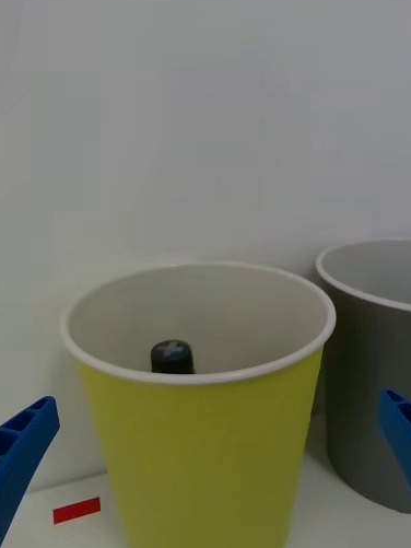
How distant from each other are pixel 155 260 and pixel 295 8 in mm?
269

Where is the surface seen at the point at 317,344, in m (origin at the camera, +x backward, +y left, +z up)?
(-0.265, -0.070, -0.044)

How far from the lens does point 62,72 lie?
0.354 metres

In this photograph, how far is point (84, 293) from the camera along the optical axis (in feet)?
1.177

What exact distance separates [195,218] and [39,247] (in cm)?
14.4

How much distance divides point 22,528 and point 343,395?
0.333 m

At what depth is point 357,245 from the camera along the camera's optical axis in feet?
1.567

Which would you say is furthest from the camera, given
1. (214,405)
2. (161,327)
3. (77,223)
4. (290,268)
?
(290,268)

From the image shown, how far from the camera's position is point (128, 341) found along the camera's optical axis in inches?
16.13

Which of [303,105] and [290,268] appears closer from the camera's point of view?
[303,105]

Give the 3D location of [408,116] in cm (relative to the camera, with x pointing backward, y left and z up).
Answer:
(-46.0, -22.1, 17.1)

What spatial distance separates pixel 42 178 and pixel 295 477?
1.068 ft

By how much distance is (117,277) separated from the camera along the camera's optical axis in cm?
39.4

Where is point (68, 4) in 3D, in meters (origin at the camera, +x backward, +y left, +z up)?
(-0.344, 0.108, 0.212)

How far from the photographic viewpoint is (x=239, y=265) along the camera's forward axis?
1.372 ft

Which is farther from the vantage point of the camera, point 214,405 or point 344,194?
point 344,194

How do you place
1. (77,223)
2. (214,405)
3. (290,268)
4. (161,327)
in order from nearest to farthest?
(214,405) → (77,223) → (161,327) → (290,268)

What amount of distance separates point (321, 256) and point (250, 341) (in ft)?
0.367

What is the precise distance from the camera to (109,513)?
1.372 feet

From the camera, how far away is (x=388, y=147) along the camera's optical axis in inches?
18.23

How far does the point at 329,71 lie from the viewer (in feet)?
1.382

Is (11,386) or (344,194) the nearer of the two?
(11,386)

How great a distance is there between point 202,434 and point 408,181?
0.381 metres
